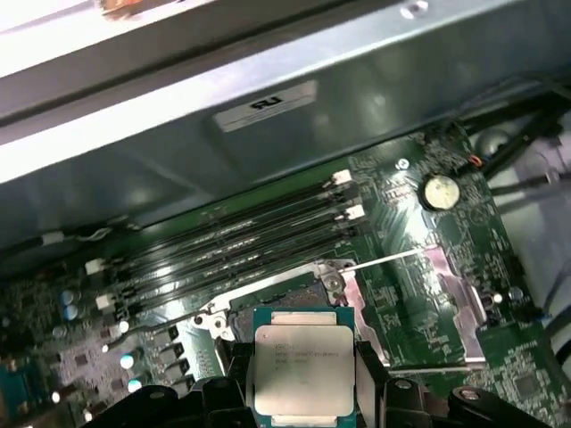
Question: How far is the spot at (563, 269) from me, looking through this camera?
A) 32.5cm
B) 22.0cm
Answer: B)

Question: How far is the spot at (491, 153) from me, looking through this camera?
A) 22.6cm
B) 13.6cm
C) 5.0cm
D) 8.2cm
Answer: A)

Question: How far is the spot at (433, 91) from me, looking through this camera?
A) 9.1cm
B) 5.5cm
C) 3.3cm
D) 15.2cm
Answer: D)

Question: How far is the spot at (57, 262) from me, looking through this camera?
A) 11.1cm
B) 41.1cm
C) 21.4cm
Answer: C)

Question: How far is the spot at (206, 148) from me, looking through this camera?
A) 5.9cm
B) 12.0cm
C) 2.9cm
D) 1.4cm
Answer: B)

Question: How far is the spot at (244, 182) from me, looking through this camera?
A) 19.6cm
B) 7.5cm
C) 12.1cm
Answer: A)

